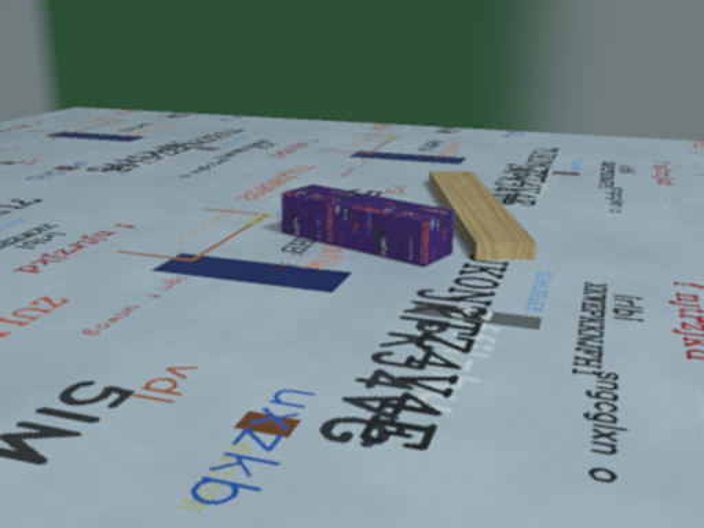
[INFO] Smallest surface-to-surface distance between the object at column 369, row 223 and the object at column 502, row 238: 1.0 centimeters
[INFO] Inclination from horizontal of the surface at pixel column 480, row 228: 0 degrees
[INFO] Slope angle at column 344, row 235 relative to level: 90 degrees
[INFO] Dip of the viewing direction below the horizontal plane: 19 degrees
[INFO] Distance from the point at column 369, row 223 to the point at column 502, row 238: 6.6 centimeters
